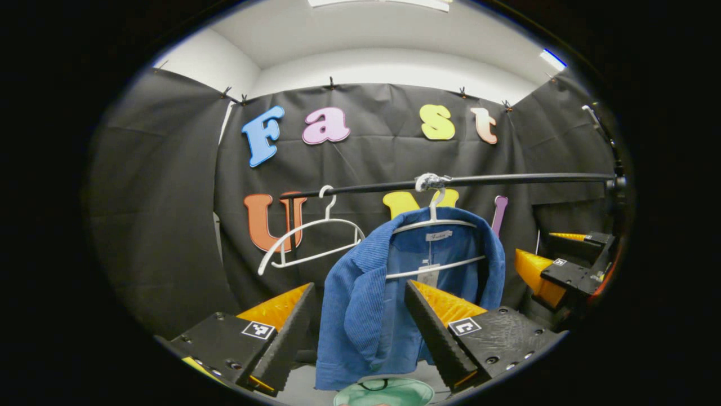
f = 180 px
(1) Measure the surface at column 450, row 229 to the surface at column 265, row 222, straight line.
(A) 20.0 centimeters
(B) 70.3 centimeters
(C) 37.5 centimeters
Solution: B
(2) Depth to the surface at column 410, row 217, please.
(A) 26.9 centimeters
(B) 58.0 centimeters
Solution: A
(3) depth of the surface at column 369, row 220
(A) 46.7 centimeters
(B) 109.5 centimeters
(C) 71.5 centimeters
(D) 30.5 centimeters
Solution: C
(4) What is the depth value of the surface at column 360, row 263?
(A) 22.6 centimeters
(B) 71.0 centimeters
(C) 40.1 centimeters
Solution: A
